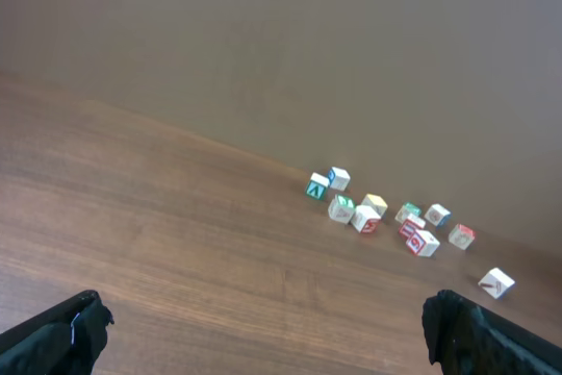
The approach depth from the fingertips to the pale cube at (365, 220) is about 14.6 inches.
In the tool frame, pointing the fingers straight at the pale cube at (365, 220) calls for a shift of 5.7 inches to the right and 7.8 inches down.
